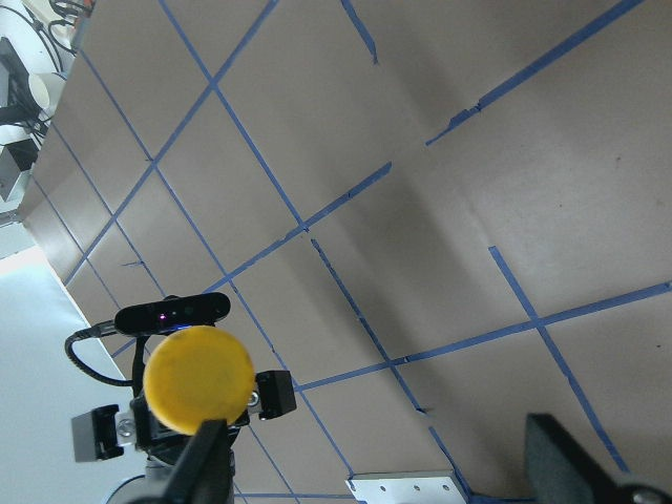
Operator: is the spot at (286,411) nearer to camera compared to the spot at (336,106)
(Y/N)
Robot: Y.
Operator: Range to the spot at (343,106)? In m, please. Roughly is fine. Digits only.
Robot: 0.59
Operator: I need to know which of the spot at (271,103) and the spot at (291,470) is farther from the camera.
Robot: spot at (291,470)
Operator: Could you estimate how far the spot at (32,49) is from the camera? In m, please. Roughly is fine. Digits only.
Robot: 1.09
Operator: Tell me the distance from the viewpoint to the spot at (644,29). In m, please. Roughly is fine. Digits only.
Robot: 0.39
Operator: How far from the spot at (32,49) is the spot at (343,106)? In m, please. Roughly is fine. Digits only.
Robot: 0.90
